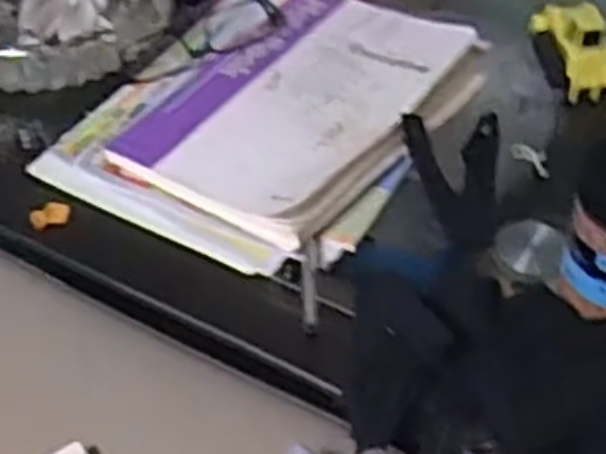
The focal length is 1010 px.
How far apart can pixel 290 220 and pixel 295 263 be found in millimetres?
29

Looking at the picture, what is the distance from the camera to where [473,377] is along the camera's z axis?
1.868 ft

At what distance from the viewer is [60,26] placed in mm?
873

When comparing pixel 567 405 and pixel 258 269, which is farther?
pixel 258 269

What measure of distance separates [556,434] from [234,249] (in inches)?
10.01

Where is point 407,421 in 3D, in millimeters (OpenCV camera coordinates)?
(60, 111, 577)

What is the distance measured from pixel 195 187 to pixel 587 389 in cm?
30.4

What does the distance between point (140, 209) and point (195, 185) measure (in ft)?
0.155

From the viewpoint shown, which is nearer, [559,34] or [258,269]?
[258,269]

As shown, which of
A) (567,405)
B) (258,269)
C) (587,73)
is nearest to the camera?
(567,405)

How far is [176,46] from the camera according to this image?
2.790ft

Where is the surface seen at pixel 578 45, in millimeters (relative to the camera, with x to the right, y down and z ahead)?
(221, -146, 806)

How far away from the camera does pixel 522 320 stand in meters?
0.611

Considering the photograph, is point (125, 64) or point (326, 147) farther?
point (125, 64)

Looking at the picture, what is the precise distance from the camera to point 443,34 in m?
0.811

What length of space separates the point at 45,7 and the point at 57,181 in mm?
224

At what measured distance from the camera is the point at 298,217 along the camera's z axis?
2.214 feet

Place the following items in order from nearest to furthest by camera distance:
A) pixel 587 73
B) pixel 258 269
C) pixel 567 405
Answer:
pixel 567 405
pixel 258 269
pixel 587 73

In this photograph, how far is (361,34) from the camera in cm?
82.8

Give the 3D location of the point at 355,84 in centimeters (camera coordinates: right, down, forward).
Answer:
(4.0, -10.9, 77.1)

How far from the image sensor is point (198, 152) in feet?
2.414

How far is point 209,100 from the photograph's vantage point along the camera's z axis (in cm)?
78.2
